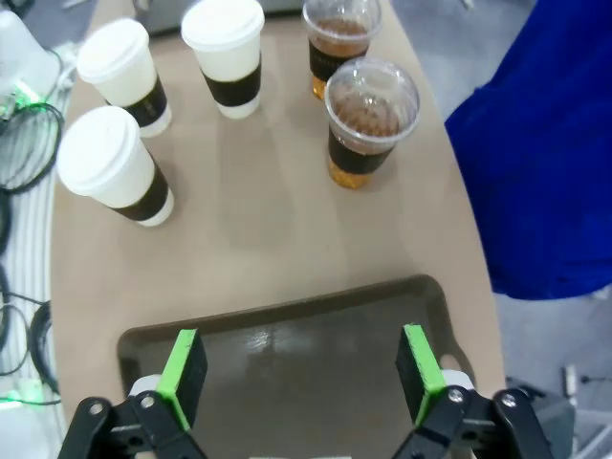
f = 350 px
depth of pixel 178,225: 0.418 metres
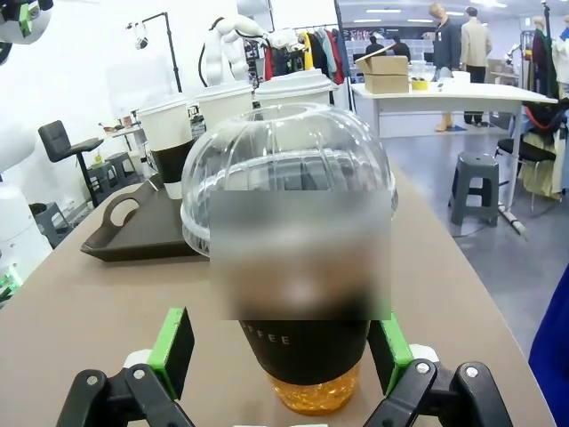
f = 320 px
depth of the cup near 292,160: 0.105 metres
